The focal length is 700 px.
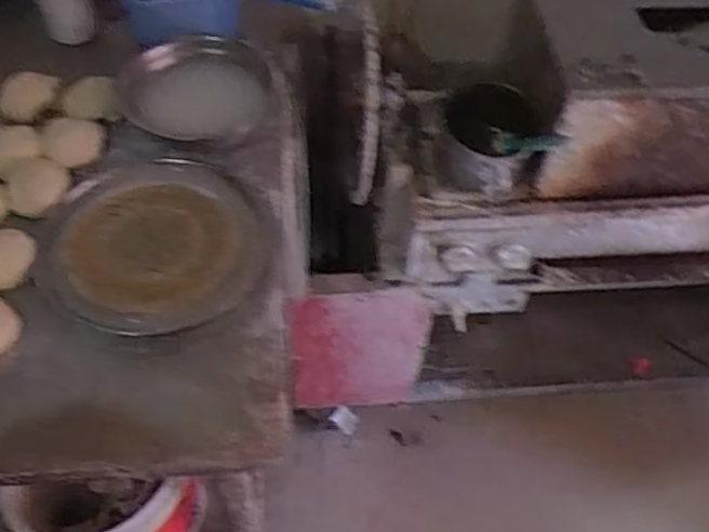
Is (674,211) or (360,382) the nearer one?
(674,211)

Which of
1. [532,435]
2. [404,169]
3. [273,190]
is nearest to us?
[273,190]

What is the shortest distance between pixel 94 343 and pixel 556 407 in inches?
41.90

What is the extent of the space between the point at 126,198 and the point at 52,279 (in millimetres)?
125

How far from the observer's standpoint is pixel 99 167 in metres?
0.816

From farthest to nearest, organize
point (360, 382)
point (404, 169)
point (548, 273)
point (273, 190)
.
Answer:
point (360, 382), point (548, 273), point (404, 169), point (273, 190)

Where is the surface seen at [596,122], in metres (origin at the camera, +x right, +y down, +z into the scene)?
(0.315, -0.187, 0.916)

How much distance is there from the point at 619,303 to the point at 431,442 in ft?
1.630

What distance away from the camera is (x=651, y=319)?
4.902 feet

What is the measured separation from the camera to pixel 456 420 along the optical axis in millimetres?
1490

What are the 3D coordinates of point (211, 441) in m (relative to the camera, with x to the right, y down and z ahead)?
(-0.130, 0.159, 0.637)

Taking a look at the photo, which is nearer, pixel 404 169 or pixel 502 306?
pixel 404 169

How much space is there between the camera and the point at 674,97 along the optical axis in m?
0.915

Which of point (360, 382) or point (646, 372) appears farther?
point (646, 372)

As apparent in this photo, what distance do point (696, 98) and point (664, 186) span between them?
0.168 metres

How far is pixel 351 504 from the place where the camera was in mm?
1401

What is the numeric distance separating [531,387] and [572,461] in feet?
0.562

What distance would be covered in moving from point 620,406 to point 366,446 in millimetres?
540

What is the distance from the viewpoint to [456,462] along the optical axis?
56.96 inches

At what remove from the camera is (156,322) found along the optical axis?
702 mm

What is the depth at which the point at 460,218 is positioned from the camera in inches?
39.98

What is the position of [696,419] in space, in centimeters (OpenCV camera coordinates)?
(71.6, 32.0, 147.1)

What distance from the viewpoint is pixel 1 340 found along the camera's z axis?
69.0cm
